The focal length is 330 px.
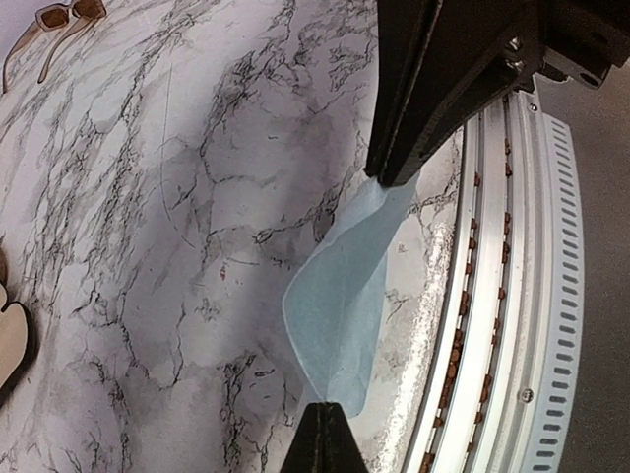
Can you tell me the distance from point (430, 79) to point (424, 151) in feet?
0.11

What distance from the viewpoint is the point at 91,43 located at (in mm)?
314

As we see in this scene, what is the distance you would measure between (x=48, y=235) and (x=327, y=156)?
247mm

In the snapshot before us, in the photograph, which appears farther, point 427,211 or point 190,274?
point 427,211

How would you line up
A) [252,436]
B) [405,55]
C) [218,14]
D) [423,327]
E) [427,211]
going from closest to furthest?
[405,55] < [252,436] < [423,327] < [427,211] < [218,14]

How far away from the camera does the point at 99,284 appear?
0.21m

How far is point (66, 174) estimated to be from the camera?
24.0cm

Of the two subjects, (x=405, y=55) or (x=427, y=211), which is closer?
(x=405, y=55)

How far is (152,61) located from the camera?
0.954 feet

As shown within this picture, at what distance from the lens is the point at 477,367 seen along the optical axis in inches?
7.75

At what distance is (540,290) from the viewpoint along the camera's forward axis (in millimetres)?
214

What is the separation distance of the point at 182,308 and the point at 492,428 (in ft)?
0.73

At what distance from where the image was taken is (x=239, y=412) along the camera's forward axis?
18.2cm

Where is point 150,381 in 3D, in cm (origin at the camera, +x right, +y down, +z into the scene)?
(-11.2, 9.0, 18.5)

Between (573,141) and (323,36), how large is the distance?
0.942ft

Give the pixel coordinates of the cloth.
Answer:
[339,315]

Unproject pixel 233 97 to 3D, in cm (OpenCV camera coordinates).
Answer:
(-7.7, -12.9, 26.8)

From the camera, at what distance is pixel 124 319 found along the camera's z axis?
19.9cm
